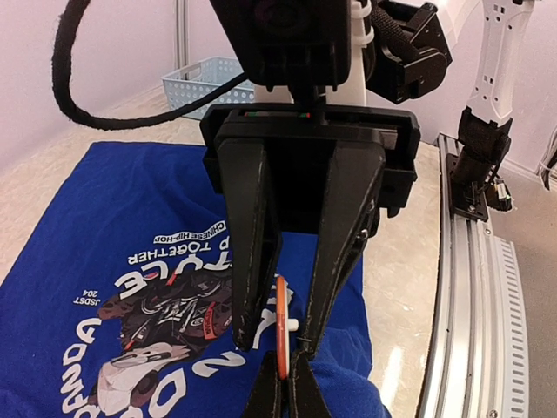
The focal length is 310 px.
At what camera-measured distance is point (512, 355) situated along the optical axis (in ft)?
0.788

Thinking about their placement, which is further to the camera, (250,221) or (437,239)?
(437,239)

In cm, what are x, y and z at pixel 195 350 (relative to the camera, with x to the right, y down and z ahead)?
(-7.2, 12.1, 23.9)

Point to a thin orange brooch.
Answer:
[280, 326]

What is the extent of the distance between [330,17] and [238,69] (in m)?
0.690

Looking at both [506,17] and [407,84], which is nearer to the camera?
[407,84]

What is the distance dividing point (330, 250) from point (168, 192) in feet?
1.135

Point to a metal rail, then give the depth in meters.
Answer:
[474,288], 0.313 meters

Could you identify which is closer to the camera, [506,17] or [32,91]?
[506,17]

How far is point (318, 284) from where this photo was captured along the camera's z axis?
3.93 inches

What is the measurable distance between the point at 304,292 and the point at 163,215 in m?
0.197

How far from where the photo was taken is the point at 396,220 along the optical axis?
400 mm

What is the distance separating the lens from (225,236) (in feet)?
1.139

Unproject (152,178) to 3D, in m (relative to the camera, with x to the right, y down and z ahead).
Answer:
(-0.185, -0.046, 0.423)

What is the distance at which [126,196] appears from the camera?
388 millimetres

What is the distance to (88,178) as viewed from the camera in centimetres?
41.3

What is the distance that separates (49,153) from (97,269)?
341mm

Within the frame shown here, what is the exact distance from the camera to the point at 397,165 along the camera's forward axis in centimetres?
13.3

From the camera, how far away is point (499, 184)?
0.478 metres
